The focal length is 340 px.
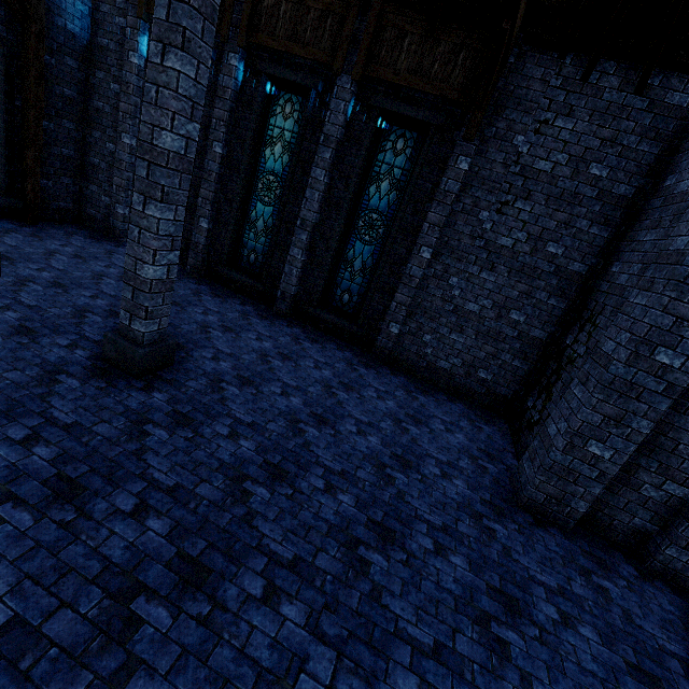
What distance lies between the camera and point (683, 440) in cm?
474

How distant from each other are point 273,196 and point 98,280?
4692 millimetres

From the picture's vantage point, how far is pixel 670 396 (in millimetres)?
4410

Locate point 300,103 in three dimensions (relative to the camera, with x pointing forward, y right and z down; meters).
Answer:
(8.47, -1.07, -5.91)

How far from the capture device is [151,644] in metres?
2.52

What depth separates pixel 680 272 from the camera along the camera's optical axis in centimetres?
407

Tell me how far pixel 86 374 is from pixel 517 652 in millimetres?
6108

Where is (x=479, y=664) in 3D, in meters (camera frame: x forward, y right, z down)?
(3.14, 1.23, 2.92)

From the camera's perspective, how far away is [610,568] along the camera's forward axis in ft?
15.9

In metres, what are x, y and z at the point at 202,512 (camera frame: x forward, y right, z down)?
(3.57, -1.47, 1.75)

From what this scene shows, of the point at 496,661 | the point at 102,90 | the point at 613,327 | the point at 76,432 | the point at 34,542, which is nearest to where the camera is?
the point at 34,542

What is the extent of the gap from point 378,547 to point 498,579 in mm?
1517

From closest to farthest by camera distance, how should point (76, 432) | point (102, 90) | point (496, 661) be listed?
point (496, 661), point (76, 432), point (102, 90)

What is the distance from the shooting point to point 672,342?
426cm

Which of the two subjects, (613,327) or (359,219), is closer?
(613,327)

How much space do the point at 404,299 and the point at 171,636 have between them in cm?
720

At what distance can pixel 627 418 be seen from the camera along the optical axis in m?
4.63

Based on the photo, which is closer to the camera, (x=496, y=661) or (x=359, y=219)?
(x=496, y=661)

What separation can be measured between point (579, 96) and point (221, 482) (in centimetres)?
891

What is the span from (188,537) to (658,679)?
199 inches

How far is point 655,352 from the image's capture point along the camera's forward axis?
14.3 feet

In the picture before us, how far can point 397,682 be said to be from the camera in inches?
111

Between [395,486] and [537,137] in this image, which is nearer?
[395,486]
